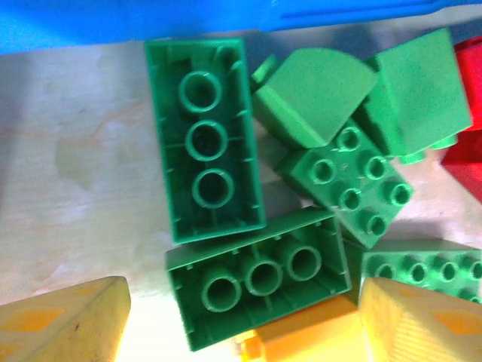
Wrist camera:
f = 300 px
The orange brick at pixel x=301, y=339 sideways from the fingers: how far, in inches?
right by 0.8 inches
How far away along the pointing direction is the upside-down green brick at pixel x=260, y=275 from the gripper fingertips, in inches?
around 0.4 inches
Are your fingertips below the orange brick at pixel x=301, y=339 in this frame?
no
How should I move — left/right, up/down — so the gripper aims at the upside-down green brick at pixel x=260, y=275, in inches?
right by 0.2 inches, then down by 0.5 inches
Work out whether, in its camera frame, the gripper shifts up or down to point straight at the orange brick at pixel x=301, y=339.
down
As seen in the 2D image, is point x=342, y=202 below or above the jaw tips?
above
